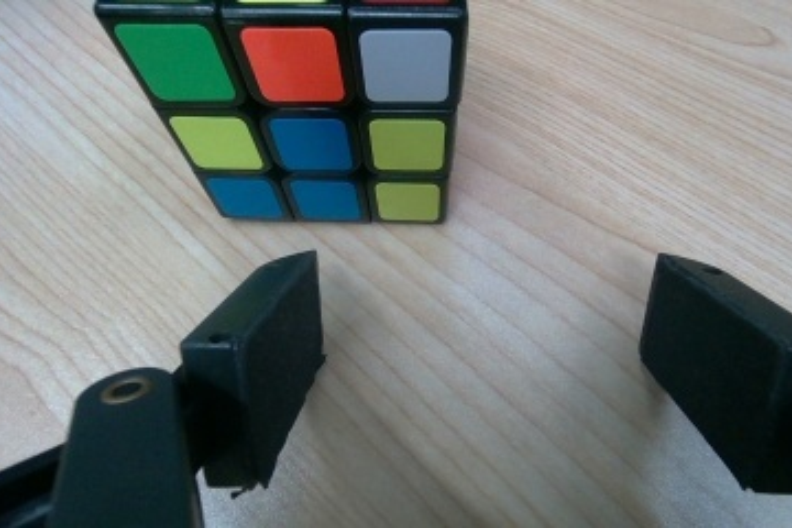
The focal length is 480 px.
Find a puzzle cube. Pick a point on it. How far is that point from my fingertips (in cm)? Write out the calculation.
Where the fingertips would meet: pixel (472, 291), depth ~ 11.2 cm
Puzzle cube: pixel (304, 91), depth ~ 8.2 cm
Forward = object depth - fingertip depth = 8.2 - 11.2 = -3.0 cm
Right of the fingertips ~ -3.1 cm
Down from the fingertips ~ -3.6 cm
Distance = sqrt(forward**2 + right**2 + down**2) = sqrt((-3.0)**2 + (-3.1)**2 + (-3.6)**2) = 5.6 cm
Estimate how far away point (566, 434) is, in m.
0.10
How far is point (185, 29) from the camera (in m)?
0.07
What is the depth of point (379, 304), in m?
0.11
